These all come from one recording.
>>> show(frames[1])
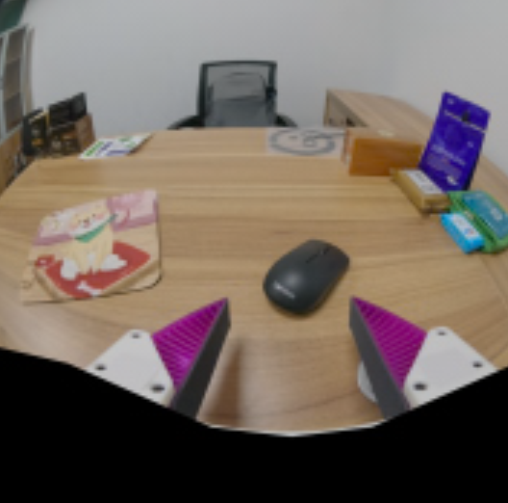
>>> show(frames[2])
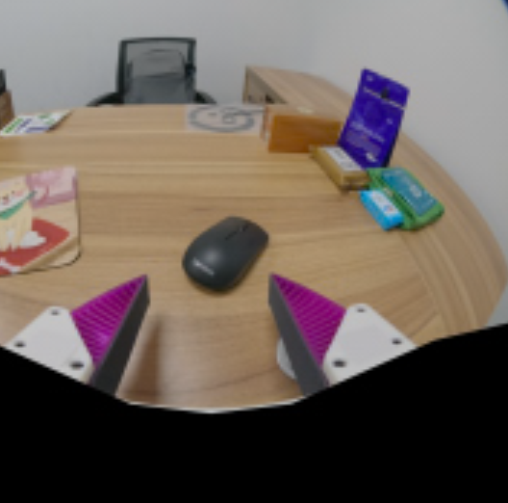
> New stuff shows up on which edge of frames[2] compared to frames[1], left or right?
right
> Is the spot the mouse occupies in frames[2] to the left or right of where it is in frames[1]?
left
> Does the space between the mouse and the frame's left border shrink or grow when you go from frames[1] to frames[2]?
shrink
